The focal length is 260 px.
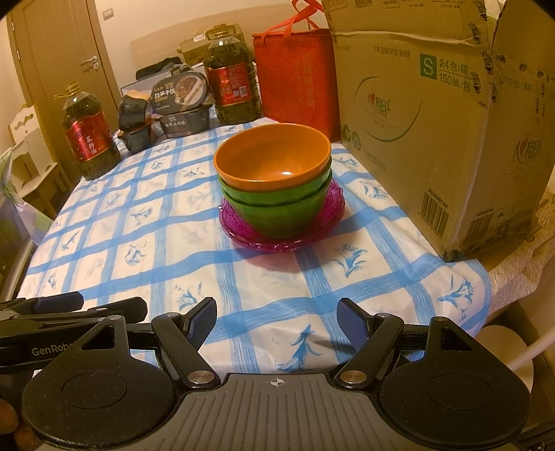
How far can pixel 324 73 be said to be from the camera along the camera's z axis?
48.2cm

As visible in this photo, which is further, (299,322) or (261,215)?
(261,215)

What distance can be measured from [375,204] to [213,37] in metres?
0.712

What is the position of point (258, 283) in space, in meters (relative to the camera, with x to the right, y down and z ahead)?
(-0.022, 0.057, 0.336)

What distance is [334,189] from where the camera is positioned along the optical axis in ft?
1.260

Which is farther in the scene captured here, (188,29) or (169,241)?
(188,29)

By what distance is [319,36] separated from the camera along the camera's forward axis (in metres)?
0.423

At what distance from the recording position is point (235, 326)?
29.6 cm

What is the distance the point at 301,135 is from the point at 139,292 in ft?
1.114

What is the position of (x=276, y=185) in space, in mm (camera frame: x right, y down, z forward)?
(1, -59, 275)

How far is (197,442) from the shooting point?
0.036m

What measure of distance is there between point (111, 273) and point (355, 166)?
1.699 ft

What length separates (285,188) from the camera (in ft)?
0.915

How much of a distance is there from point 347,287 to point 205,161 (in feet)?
1.570

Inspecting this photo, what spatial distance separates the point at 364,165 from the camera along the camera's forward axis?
0.510m

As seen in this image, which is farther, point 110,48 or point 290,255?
point 110,48

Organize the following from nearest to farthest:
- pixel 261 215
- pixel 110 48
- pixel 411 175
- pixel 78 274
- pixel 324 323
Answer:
1. pixel 324 323
2. pixel 261 215
3. pixel 411 175
4. pixel 78 274
5. pixel 110 48

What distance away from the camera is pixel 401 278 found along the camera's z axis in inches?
12.14

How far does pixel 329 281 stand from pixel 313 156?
0.176 metres

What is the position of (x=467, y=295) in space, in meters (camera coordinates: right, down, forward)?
(0.249, 0.072, 0.263)

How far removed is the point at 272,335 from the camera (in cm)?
27.7

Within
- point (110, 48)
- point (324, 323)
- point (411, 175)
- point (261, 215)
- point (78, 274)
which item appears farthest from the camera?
point (110, 48)

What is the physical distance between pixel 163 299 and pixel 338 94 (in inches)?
21.29
